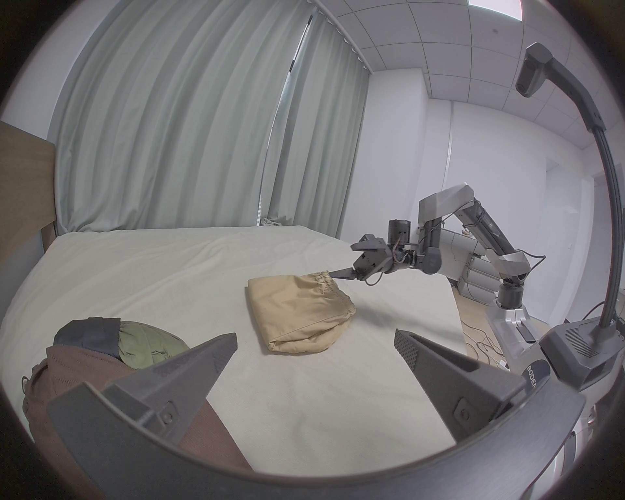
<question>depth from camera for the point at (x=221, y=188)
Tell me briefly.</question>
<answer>It's 1074mm away.</answer>
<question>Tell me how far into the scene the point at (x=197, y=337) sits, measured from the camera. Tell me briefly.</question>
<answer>Somewhere near 265mm.</answer>
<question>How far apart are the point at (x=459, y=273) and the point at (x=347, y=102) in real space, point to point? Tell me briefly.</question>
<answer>roughly 2891mm</answer>
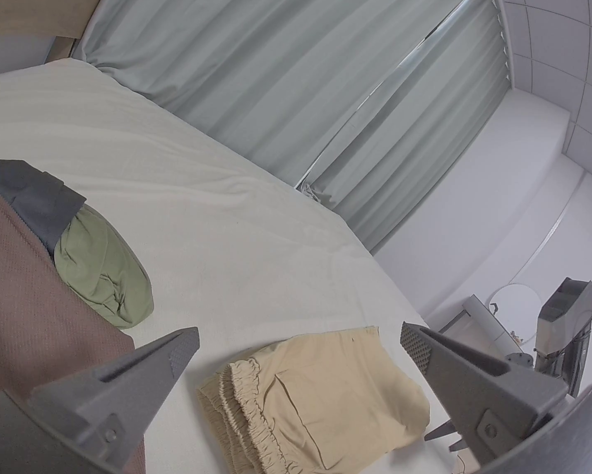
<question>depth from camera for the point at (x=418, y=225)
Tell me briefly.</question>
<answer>It's 2079mm away.</answer>
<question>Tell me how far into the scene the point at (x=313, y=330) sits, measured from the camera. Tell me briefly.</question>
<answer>Somewhere near 401mm.</answer>
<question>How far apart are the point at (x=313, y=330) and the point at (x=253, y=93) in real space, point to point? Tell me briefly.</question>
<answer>roughly 1067mm</answer>
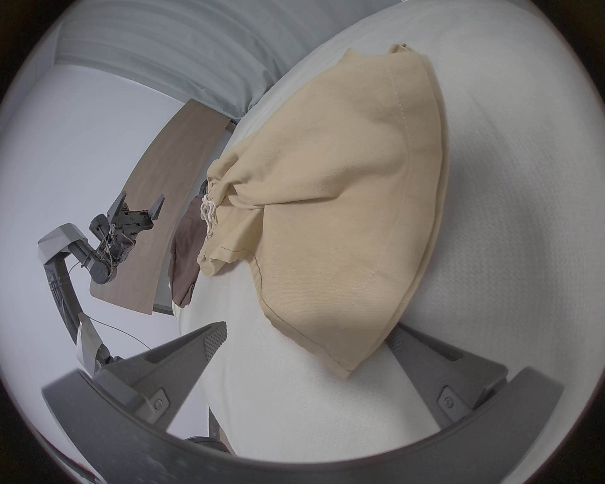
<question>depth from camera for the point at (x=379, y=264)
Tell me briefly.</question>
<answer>It's 80mm away.</answer>
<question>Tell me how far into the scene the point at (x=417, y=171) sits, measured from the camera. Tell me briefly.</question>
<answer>Somewhere near 73mm.</answer>
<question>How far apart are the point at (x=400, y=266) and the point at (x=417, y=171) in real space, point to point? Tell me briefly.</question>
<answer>roughly 52mm</answer>
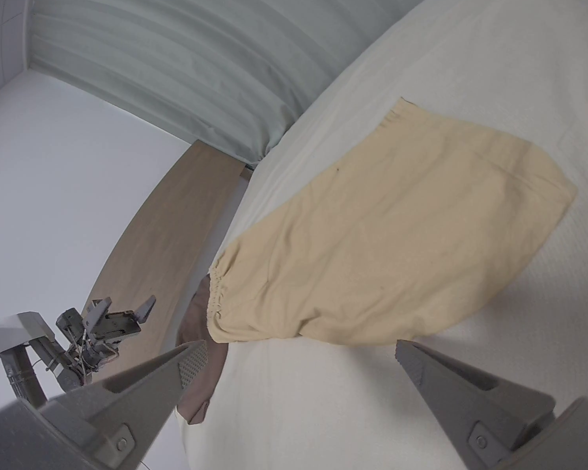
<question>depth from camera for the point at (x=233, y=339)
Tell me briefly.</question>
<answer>It's 288mm away.</answer>
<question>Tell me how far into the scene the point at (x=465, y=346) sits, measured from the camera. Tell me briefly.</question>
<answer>Somewhere near 83mm.</answer>
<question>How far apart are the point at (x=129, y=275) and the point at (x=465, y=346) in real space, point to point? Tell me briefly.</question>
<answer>roughly 1108mm</answer>
